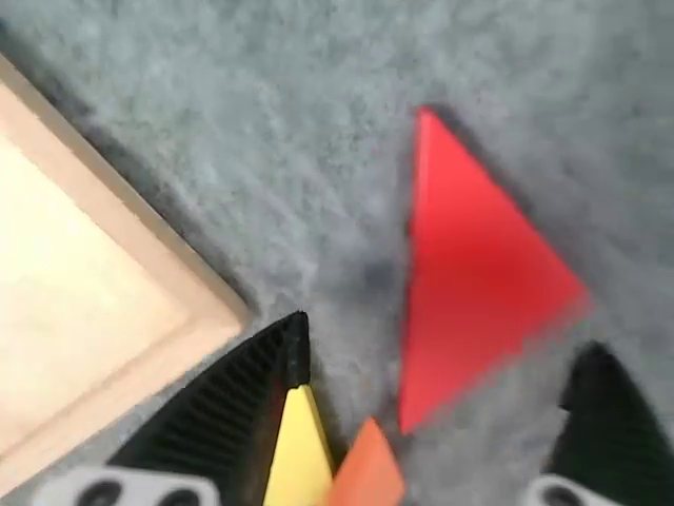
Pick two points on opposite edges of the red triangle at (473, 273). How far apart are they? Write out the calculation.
True size ≈ 4.5 cm
Opposite edges: (410, 270), (578, 280)
Apparent size = √((578 − 410)² + (280 − 270)²) = 168 px
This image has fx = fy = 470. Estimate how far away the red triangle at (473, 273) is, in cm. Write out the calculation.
Distance = focal length × true size / apparent size = 470 × 4.5 / 168 = 12.6 cm
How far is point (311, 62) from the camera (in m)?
0.11
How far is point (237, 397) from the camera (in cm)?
9.4
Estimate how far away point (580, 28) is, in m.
0.11
